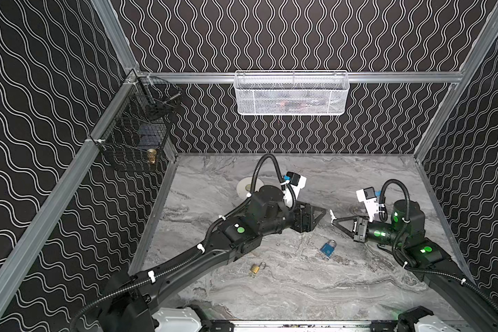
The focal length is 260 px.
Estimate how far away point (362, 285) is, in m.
0.853
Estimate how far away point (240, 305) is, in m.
0.814
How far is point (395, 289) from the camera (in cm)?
84.4
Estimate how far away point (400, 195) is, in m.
1.085
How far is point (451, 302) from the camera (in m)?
0.564
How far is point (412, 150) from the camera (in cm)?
124.7
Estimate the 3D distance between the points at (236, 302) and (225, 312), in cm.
4.1
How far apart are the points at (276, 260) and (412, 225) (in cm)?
48.6
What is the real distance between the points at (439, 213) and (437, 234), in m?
0.152
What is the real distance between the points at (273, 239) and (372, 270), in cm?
35.9
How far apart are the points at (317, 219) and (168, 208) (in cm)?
65.9
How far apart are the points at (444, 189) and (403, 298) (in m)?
0.507
